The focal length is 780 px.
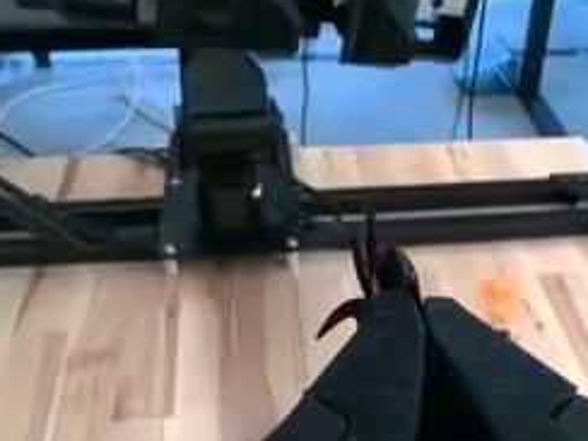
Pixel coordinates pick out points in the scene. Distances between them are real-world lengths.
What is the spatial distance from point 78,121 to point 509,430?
8.388ft

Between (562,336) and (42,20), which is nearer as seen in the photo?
(562,336)

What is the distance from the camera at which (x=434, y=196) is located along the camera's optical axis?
0.762m

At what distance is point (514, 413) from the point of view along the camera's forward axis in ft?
0.226

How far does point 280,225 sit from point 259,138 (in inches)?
3.49

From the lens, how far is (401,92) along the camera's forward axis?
108.98 inches

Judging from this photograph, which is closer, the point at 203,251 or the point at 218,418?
the point at 218,418

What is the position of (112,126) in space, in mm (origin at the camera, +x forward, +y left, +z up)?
(2470, 562, 295)

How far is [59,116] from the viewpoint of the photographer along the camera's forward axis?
2.521 m

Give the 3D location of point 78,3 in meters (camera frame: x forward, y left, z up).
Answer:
(0.321, 0.087, 0.089)

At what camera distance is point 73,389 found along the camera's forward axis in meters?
0.592

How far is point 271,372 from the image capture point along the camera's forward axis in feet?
1.968

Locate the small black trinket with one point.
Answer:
[367,261]

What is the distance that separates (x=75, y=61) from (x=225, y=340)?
2.461 meters

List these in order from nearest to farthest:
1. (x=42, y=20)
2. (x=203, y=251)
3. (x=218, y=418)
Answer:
(x=218, y=418)
(x=203, y=251)
(x=42, y=20)

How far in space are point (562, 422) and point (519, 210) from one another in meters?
0.708

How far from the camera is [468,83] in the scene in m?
2.784

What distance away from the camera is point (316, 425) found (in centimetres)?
6.8
